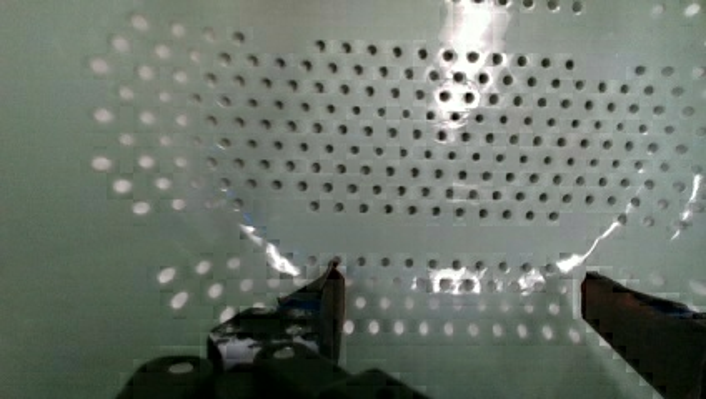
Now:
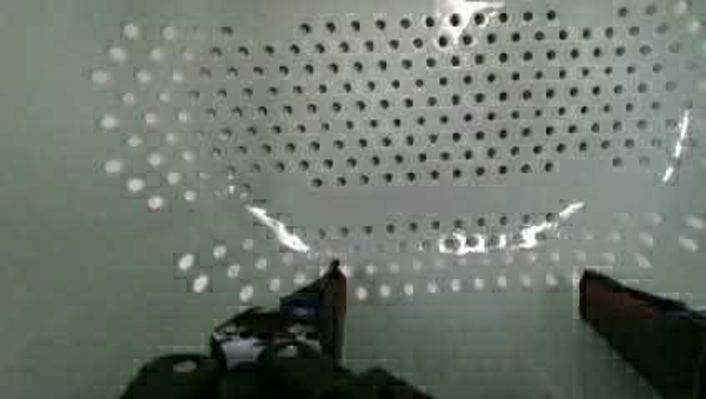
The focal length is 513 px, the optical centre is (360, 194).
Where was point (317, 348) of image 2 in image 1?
on the gripper
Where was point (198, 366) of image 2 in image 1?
on the gripper
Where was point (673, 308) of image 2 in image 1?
on the gripper
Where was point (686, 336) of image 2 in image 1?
on the gripper
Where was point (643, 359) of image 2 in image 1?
on the gripper
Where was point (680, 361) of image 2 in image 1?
on the gripper
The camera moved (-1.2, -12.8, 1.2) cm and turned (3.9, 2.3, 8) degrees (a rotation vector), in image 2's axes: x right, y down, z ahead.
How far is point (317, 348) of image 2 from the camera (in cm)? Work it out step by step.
Match in image 1: it moves with the camera, so can't triangulate
Depth by eye ≈ 10.6 cm
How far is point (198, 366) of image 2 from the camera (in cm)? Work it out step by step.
Match in image 1: it moves with the camera, so can't triangulate
Depth by eye ≈ 9.6 cm
